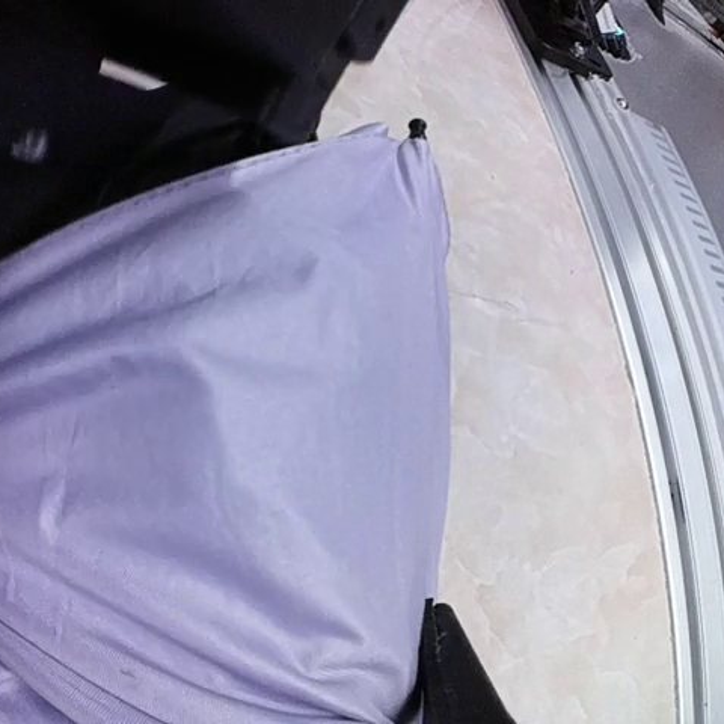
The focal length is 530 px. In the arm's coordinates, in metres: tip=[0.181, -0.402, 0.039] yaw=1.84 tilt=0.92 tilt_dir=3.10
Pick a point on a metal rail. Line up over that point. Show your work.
Metal rail: pixel (677, 454)
Going straight down, the gripper lands at: (326, 614)
Offset right in the picture ~ 0.153 m
Offset up in the picture ~ 0.050 m
Picture right, in the arm's axes = (cos(yaw), sin(yaw)) = (cos(1.84), sin(1.84)) = (-0.266, 0.964)
Picture up, in the arm's axes = (-sin(yaw), cos(yaw)) = (-0.964, -0.266)
Move = offset right * picture right + offset up * picture up = 0.153 * (-0.266, 0.964) + 0.050 * (-0.964, -0.266) = (-0.089, 0.134) m
New position = tip + move = (0.181, -0.402) + (-0.089, 0.134) = (0.092, -0.268) m
Distance to move = sqrt((-0.089)**2 + 0.134**2) = 0.161 m
Lined up before moving (within 0.02 m)? 0.161 >= 0.02, so no
